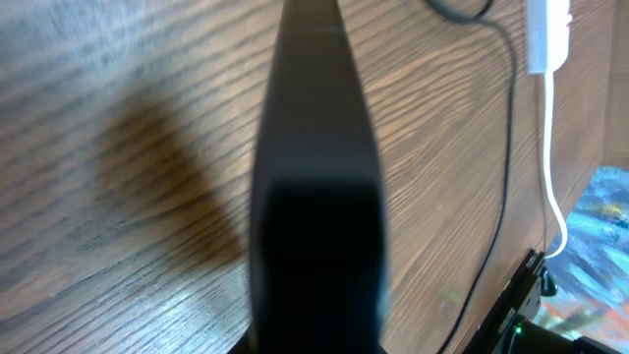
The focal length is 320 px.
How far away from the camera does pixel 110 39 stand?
0.426 feet

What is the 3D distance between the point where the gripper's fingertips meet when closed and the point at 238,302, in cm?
11.0

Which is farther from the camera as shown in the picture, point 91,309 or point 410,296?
point 410,296

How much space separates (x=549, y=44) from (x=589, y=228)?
2.410 feet

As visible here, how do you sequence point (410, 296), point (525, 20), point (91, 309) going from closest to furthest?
point (91, 309)
point (410, 296)
point (525, 20)

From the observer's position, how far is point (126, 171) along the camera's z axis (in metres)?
0.141

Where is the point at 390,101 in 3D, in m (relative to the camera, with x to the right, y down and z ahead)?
(0.057, -0.057, 0.241)

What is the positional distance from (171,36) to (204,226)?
93mm

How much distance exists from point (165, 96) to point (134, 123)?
0.060 ft

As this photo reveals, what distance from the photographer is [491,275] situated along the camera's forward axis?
1.385 ft

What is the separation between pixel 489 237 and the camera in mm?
399

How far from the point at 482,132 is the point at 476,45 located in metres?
0.090

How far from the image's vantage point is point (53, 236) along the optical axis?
5.07 inches

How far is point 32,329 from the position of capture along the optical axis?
13.0cm

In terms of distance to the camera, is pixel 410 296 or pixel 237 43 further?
pixel 410 296

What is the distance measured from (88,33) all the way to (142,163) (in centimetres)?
5.5

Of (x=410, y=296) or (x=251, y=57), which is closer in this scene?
(x=251, y=57)

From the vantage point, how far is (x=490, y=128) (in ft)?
1.156

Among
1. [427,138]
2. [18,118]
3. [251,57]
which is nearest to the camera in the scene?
[18,118]

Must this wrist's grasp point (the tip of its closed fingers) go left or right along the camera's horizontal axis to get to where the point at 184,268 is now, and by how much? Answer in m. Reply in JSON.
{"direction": "left", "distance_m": 0.067}

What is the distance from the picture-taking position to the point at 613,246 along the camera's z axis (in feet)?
2.741

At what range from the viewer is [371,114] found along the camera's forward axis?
0.231 m

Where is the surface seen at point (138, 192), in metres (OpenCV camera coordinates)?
(-0.081, 0.007, 0.145)

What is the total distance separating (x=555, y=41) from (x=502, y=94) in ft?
0.307

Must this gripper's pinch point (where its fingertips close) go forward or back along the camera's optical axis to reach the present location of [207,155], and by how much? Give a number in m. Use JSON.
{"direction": "forward", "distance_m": 0.067}

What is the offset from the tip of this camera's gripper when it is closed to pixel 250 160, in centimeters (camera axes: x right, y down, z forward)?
(-3.5, -4.3, 8.2)

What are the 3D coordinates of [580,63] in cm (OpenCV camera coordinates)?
(43.1, -18.6, 51.4)
